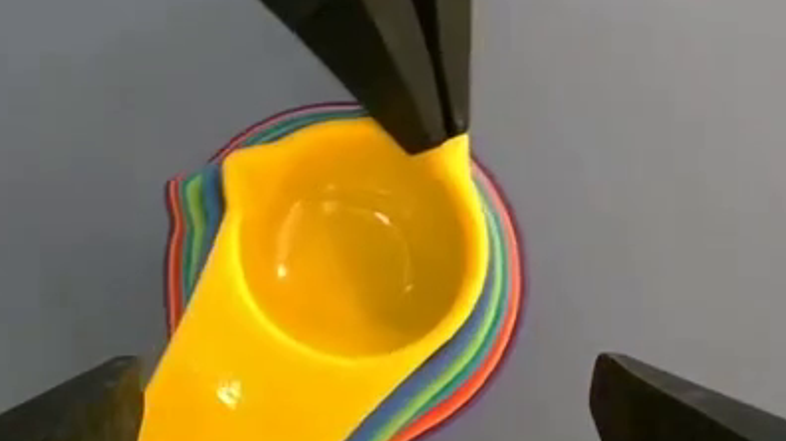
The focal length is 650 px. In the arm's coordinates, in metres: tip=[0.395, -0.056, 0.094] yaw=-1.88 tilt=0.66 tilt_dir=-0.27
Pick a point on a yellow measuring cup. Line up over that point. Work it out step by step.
Yellow measuring cup: pixel (340, 283)
Where the gripper would land: (381, 409)
Error right in the picture ≈ -0.008 m
Error up in the picture ≈ 0.028 m
Picture right, in the arm's axes = (cos(yaw), sin(yaw)) = (cos(-1.88), sin(-1.88)) = (-0.304, -0.953)
Picture up, in the arm's axes = (-sin(yaw), cos(yaw)) = (0.953, -0.304)
Move = error right × picture right + error up × picture up = -0.008 × (-0.304, -0.953) + 0.028 × (0.953, -0.304) = (0.029, -0.001) m
Goal = tip + move = (0.395, -0.056) + (0.029, -0.001) = (0.424, -0.057) m
Length of the move = √(0.029² + (-0.001)²) = 0.029 m
Lined up before moving (within 0.02 m)? 0.029 ≥ 0.02, so no
